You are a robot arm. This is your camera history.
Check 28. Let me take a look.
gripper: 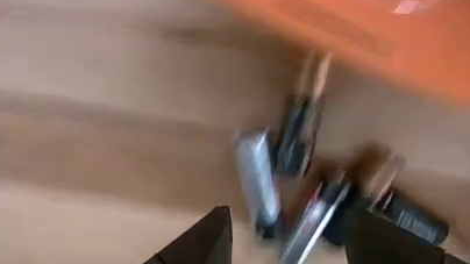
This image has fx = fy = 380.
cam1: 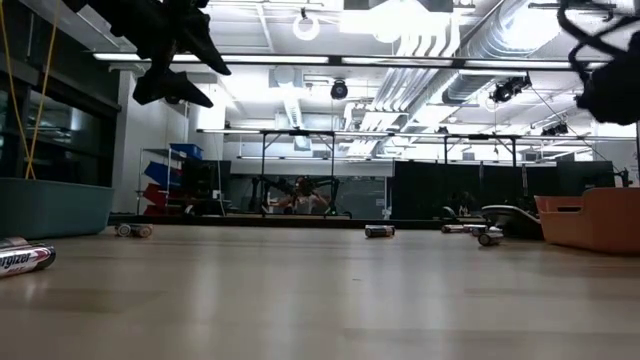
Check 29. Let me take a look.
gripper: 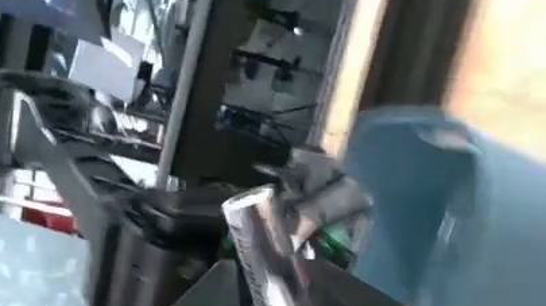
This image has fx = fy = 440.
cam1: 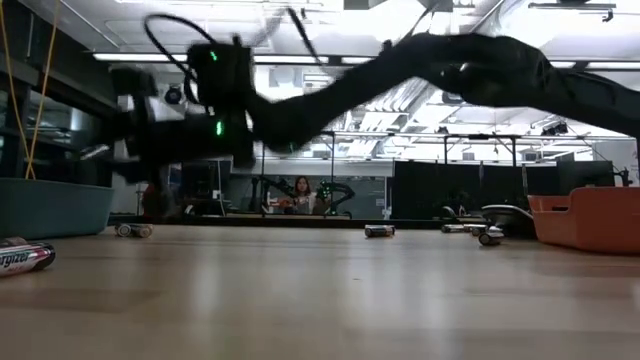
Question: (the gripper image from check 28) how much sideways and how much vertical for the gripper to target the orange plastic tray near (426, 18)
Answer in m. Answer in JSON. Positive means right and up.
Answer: {"right_m": 0.044, "up_m": 0.055}

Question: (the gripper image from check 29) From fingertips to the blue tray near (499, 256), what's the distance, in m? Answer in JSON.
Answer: {"result_m": 0.054}

